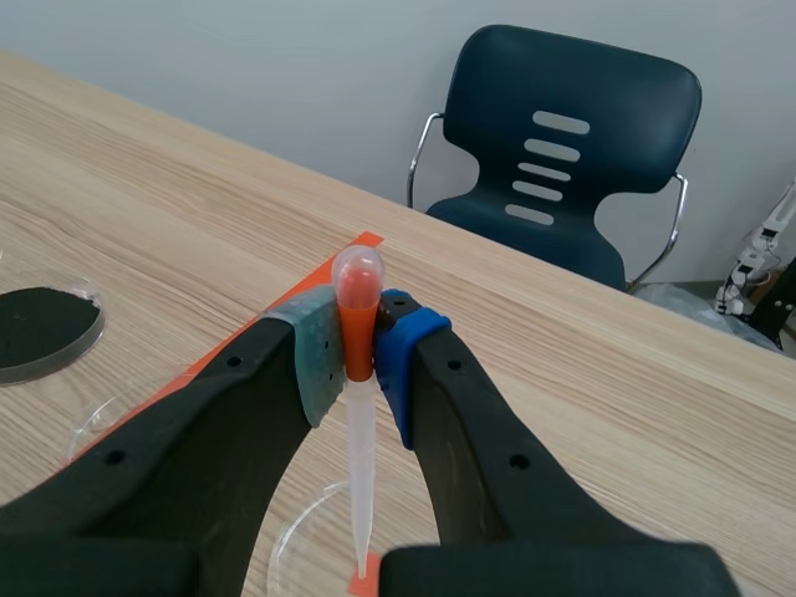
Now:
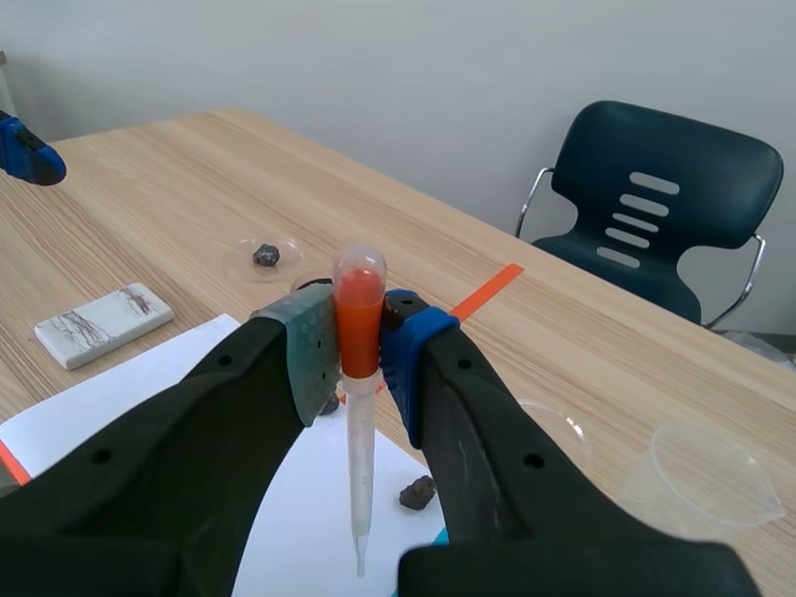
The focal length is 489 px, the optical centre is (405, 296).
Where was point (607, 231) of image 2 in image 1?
[514, 186]
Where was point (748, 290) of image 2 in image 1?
[673, 239]
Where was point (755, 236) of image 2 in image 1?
[676, 176]
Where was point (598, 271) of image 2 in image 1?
[507, 236]
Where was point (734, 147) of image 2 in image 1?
[646, 72]
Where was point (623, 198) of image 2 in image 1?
[528, 143]
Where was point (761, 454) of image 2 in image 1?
[754, 505]
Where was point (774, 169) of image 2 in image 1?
[691, 96]
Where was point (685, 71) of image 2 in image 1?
out of view
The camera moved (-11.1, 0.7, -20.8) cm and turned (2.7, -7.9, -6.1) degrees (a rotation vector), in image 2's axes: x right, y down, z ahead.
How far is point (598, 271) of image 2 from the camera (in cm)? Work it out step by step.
Match in image 1: (507, 236)
Lens distortion: small
Without the rotation = (507, 236) rotated by (-2.7, 7.9, 6.1) degrees = (584, 273)
Parallax in x = 584 − 598 = -14 px
Pixels from centre = 584 − 405 = 179 px
Depth = (focal length × move right − pixels from centre × move ahead) / parallax = (489 × (-11.1) − 179 × (-20.8)) / (-14) = (-5427.9 − (-3723.2)) / (-14) = -1704.7 / (-14) = 121.8 cm
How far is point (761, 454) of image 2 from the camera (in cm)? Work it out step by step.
Match in image 1: (754, 505)
Lens distortion: small
Without the rotation = (754, 505) rotated by (-2.7, 7.9, 6.1) degrees = (848, 605)
Parallax in y = 605 − 454 = 151 px
Pixels from centre = 605 − 296 = 309 px
Depth = (focal length × move down − pixels from centre × move ahead) / parallax = (489 × 0.7 − 309 × (-20.8)) / 151 = (342.3 − (-6427.2)) / 151 = 6769.5 / 151 = 44.8 cm
